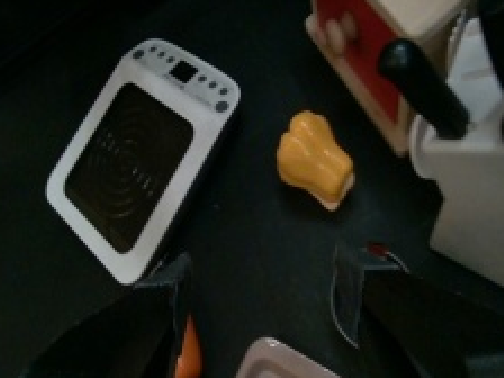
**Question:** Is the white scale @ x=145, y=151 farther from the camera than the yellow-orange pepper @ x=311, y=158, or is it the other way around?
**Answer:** The more distant is the white scale.

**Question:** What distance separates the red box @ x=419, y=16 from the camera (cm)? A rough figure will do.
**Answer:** Approximately 21 centimeters.

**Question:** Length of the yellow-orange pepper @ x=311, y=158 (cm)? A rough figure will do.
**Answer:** close to 7 centimeters

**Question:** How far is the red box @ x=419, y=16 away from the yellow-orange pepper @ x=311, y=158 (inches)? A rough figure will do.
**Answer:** Straight line: 4 inches.

